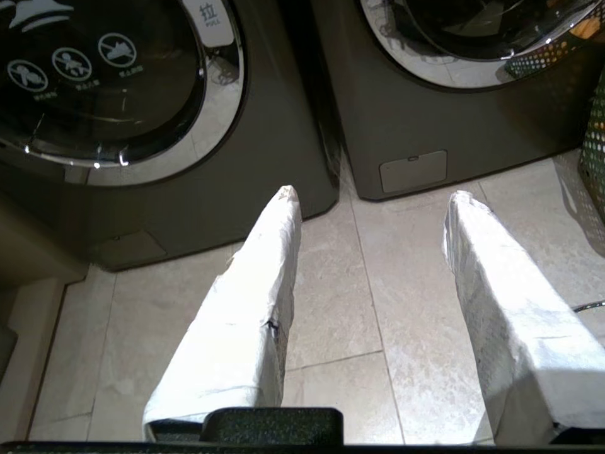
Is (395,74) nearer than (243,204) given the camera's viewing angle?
Yes

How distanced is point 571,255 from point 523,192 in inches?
7.62

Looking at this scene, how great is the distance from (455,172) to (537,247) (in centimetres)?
25.9

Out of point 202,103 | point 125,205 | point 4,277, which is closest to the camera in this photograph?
point 202,103

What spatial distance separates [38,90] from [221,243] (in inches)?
20.48

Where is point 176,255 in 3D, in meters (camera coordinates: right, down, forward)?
(-0.325, 0.072, 1.092)

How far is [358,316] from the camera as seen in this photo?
2.989 ft

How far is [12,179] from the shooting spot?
2.688 ft

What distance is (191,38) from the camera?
0.660m

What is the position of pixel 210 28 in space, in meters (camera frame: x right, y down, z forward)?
(-0.141, -0.308, 0.648)

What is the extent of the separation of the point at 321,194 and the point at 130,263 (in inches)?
20.63

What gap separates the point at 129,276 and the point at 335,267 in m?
0.558

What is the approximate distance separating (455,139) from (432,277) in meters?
0.316

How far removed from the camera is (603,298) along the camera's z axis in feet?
2.579

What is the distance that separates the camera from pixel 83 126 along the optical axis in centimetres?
75.4

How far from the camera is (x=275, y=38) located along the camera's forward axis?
693 millimetres

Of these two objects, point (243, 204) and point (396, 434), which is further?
point (243, 204)

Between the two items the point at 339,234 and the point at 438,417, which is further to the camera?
the point at 339,234

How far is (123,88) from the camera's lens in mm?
708

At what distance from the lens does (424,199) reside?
1.035 metres

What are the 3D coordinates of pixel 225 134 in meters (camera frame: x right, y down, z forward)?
(-0.148, -0.180, 0.812)

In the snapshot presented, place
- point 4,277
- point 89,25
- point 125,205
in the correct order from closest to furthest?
point 89,25 → point 125,205 → point 4,277

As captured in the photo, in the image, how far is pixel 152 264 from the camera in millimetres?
1132
